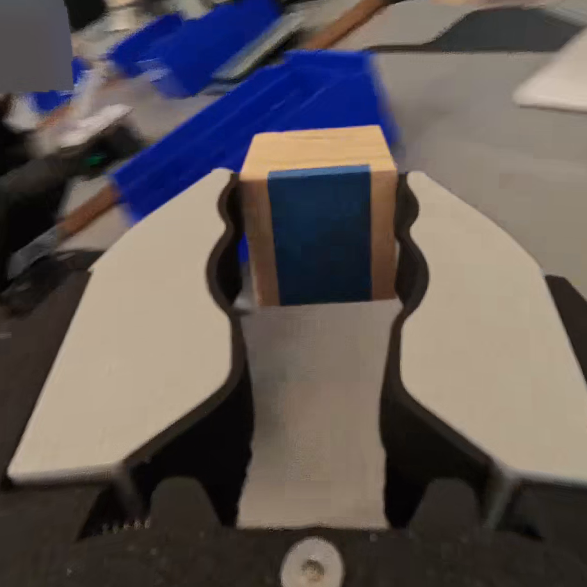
1. Is it the case that the spot at (543, 162) is closer to the camera than the wooden cube at (321, 236)?
nope
2. In this picture, how far from the camera is the spot at (141, 76) in m?
1.64 m.
3. Does the spot at (7, 189) fall at a range of less than 0.5 m from the camera?
yep
4. Along the viewing direction, how far away is the spot at (212, 128) in m?
Maybe 0.64 m.
5. Please tell me the depth of the spot at (267, 49) as seen from the camera. I need it in m.
That's 0.89 m.
6. Need depth of the spot at (135, 397) from the camera. I need it in m.
Its depth is about 0.07 m.
7. the depth at the spot at (434, 420) in m?
Roughly 0.07 m.
8. Not the pixel distance, the real one: how far is the wooden cube at (321, 236) from the spot at (267, 49) in m?
0.88 m
